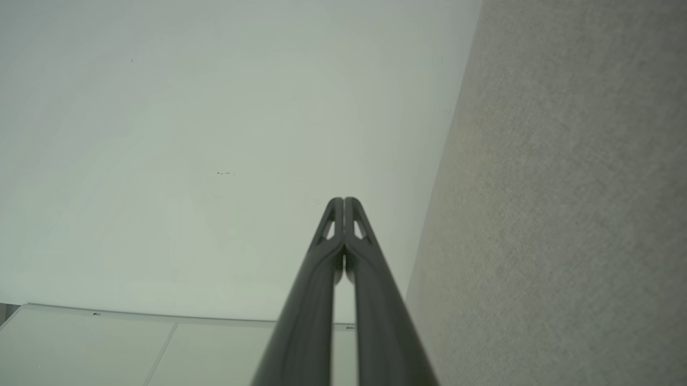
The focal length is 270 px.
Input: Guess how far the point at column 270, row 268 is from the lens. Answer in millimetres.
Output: Approx. 755 mm
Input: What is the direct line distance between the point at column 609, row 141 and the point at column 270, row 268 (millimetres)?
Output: Approx. 758 mm
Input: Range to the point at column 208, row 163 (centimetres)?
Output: Approx. 59.9 cm
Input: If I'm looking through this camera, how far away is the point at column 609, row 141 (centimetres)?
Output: Approx. 13.2 cm
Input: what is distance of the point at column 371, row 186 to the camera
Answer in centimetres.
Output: Approx. 61.3 cm
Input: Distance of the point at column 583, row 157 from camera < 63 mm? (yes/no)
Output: No
